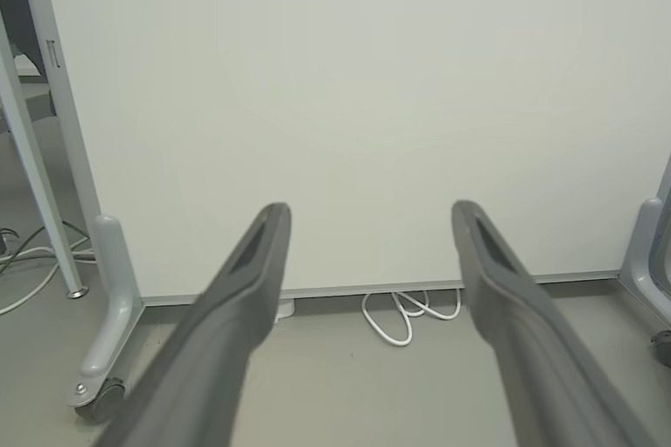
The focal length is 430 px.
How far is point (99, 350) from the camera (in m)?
0.633
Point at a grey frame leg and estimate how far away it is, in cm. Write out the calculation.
Location: (114, 259)
Endpoints: (101, 387), (122, 233)
Apparent size = √((122 − 101)² + (387 − 233)²) = 155 px
Real size ≈ 23.2 cm
Depth = focal length × real size ÷ apparent size = 430 × 23.2 ÷ 155 = 64.4 cm
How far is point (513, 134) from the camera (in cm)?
69.7
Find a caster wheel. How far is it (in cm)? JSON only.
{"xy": [98, 412], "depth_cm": 59.4}
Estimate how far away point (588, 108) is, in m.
0.693
